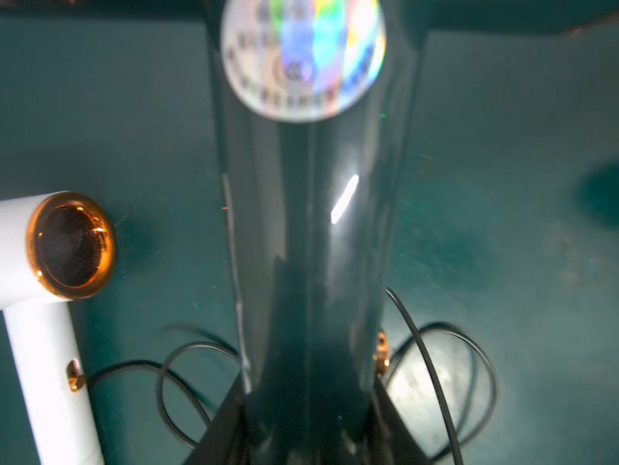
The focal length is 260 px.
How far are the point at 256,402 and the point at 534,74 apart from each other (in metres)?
0.35

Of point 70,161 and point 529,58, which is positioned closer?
point 70,161

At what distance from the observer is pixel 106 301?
0.23m

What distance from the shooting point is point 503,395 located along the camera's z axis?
0.831 ft

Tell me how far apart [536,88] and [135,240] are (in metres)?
0.41

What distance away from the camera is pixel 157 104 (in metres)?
0.24

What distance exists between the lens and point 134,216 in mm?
235

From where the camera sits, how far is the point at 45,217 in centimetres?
17.0

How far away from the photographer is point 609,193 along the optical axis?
0.847 ft

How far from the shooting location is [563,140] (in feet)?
0.84

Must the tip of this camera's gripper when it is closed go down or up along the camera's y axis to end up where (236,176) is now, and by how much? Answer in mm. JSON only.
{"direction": "up", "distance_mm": 57}

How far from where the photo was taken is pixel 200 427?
0.784ft

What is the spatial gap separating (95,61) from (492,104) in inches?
14.91

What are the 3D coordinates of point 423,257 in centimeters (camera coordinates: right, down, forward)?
(10.7, 2.2, 24.9)

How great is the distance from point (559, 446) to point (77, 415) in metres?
0.42

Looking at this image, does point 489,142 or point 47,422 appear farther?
point 489,142

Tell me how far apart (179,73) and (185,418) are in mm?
297

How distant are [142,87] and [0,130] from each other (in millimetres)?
134

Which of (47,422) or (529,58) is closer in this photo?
(47,422)

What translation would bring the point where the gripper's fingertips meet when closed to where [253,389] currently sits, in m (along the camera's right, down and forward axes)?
(-0.012, -0.011, -0.031)

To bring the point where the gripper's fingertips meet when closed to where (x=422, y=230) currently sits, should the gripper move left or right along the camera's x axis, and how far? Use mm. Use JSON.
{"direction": "right", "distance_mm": 108}

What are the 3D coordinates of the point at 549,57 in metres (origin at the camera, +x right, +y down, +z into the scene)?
(0.235, -0.161, 0.255)

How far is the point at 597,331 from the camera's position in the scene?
0.846ft

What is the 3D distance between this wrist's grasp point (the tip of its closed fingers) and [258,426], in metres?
0.03

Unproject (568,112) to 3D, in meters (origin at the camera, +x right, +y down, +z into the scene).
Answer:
(0.252, -0.109, 0.256)
